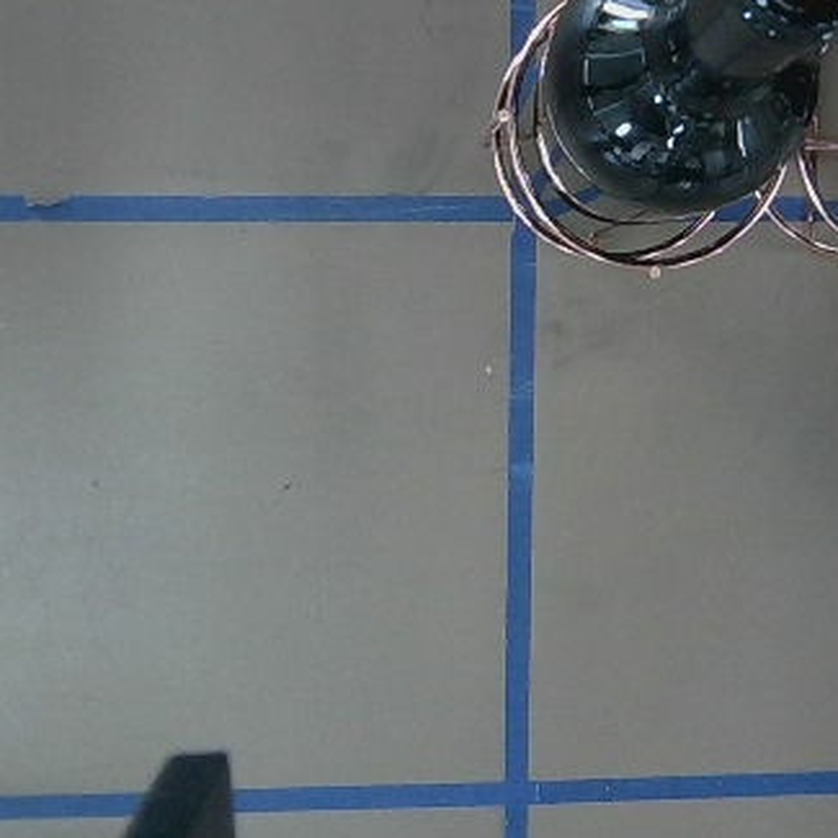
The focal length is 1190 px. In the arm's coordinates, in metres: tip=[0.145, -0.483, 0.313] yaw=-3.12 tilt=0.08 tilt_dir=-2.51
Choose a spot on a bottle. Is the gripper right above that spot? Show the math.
Bottle: pixel (682, 52)
Where the gripper would land: (486, 439)
Gap right in the picture ≈ 0.037 m
Gap up in the picture ≈ 0.115 m
Picture right, in the arm's axes = (cos(yaw), sin(yaw)) = (cos(-3.12), sin(-3.12)) = (-1.000, -0.022)
Picture up, in the arm's axes = (-sin(yaw), cos(yaw)) = (0.022, -1.000)
Move = gap right * picture right + gap up * picture up = 0.037 * (-1.000, -0.022) + 0.115 * (0.022, -1.000) = (-0.034, -0.116) m
Target = tip + move = (0.145, -0.483) + (-0.034, -0.116) = (0.111, -0.599) m
Length of the move = sqrt((-0.034)^2 + (-0.116)^2) = 0.121 m
Lined up (within 0.02 m)? 0.121 >= 0.02, so no
